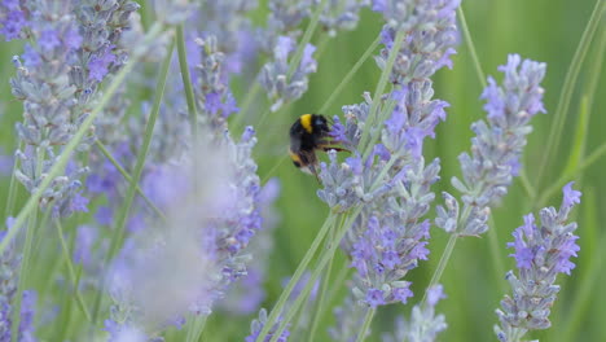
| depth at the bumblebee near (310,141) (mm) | 383 |
